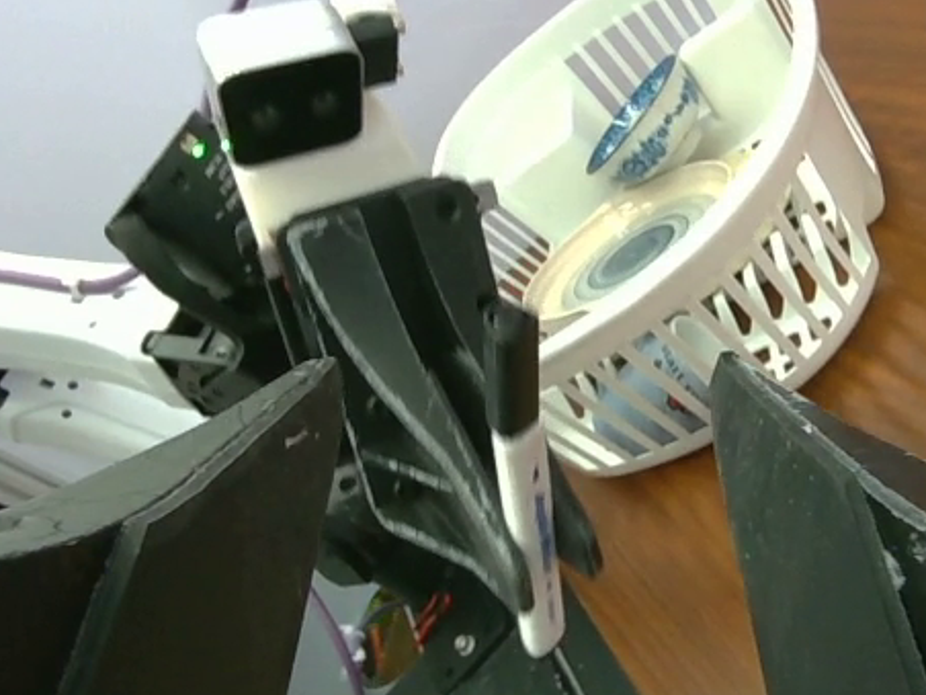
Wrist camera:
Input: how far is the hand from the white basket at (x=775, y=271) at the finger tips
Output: 314 mm
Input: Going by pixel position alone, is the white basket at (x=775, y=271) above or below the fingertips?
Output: above
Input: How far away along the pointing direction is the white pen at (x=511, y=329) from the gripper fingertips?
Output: 20 mm
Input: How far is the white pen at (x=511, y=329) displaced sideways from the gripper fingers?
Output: left by 3 mm
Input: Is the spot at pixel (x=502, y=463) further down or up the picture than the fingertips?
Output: down
